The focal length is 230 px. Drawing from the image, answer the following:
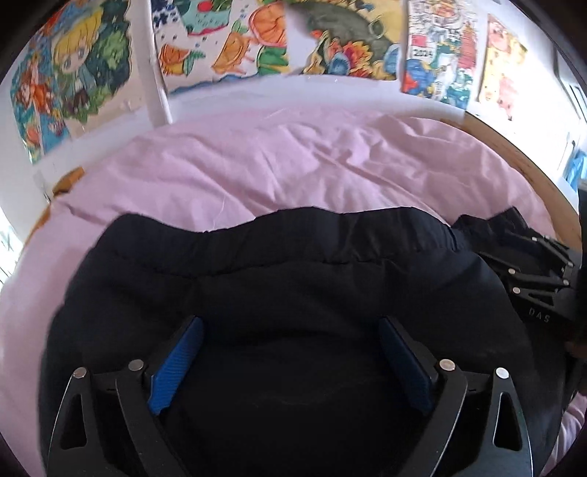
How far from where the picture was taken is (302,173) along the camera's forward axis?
10.75 inches

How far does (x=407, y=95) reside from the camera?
0.396m

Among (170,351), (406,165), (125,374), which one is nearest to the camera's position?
(125,374)

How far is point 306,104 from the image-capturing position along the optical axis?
0.412 m

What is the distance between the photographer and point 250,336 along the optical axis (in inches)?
4.14

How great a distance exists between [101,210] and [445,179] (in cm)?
48.2

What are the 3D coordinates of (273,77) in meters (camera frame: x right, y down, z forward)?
(-0.032, -0.359, 0.355)

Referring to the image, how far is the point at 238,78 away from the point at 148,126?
0.740 ft

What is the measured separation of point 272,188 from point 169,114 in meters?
0.347

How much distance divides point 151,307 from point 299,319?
3.56 inches

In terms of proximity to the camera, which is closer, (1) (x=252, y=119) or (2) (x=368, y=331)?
(2) (x=368, y=331)

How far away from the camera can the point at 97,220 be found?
20.6 centimetres

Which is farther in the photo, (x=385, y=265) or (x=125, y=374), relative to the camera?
(x=385, y=265)

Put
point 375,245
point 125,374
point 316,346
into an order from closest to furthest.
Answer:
point 125,374, point 316,346, point 375,245

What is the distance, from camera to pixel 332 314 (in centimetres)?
10.5

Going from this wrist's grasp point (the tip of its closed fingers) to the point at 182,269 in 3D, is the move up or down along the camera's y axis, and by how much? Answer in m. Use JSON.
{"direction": "up", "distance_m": 0.025}

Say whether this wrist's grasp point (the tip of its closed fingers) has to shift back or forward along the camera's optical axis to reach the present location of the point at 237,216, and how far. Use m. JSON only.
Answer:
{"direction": "forward", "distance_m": 0.107}

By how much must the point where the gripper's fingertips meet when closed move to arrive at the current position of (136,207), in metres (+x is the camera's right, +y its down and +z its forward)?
(-0.181, -0.090, 0.090)

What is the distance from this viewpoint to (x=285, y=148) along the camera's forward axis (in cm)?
28.8

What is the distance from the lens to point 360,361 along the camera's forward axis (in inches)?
3.69

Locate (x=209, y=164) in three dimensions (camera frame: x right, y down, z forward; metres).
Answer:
(-0.100, -0.112, 0.257)

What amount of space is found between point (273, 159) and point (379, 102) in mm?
362

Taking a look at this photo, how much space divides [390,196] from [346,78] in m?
0.324

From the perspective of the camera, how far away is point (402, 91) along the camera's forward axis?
15.30 inches

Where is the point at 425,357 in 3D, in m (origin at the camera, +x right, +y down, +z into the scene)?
(0.053, 0.041, 0.070)

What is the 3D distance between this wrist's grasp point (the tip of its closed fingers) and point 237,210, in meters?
0.149

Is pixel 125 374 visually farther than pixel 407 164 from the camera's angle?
No
